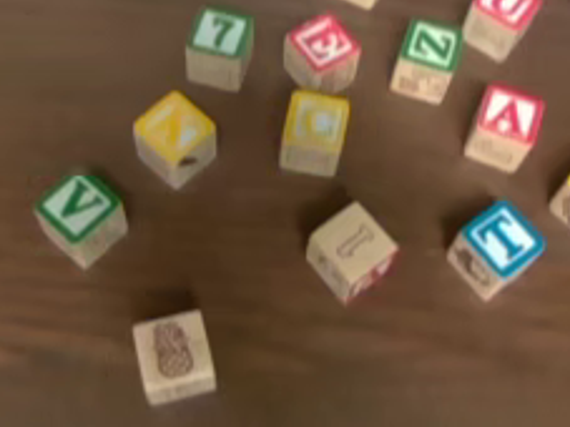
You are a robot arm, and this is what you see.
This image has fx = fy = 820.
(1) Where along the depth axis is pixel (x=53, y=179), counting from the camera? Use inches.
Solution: 16.4 in
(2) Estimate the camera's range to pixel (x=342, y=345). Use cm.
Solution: 39.2 cm
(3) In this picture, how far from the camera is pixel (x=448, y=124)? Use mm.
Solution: 446 mm
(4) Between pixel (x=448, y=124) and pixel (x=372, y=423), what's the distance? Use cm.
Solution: 16.6 cm
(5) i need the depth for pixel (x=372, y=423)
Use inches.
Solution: 14.9 in
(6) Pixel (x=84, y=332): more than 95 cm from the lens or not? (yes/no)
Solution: no
